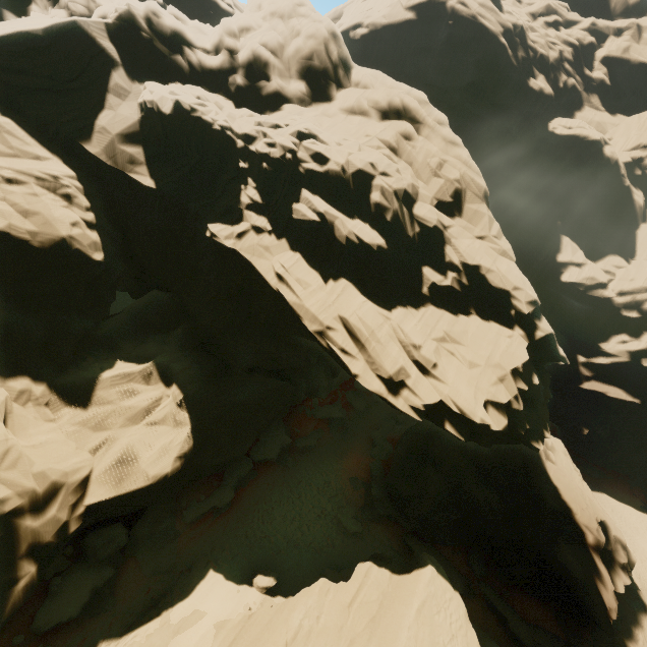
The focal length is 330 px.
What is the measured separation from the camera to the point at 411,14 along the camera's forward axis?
170 ft

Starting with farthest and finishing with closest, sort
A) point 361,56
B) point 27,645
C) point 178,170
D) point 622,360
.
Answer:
1. point 361,56
2. point 622,360
3. point 178,170
4. point 27,645

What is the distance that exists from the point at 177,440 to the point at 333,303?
10.7 metres

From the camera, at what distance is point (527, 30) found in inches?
2295

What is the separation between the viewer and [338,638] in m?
12.0

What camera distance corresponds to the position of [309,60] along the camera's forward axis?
23577mm

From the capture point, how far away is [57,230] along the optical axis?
15590mm

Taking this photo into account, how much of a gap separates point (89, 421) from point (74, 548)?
212 inches

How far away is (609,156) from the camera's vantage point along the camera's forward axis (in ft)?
166

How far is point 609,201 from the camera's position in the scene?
173 feet

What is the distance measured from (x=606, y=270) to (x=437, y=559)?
165 ft

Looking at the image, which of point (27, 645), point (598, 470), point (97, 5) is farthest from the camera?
point (598, 470)

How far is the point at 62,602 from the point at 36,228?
15.9m

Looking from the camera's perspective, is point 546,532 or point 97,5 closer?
point 546,532

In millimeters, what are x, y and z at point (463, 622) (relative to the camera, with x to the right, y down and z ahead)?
(5508, 11783, 12830)

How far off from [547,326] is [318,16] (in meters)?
27.6

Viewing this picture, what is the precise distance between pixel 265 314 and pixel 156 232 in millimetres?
8555

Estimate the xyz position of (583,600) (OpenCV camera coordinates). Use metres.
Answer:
(16.27, 17.38, 20.39)

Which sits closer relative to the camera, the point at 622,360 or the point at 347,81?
the point at 347,81

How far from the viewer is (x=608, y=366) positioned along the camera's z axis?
4824 centimetres

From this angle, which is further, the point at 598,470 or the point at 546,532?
the point at 598,470

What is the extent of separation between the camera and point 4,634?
11430 mm

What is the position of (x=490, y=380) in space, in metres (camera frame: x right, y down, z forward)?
(8.11, 2.80, 15.79)
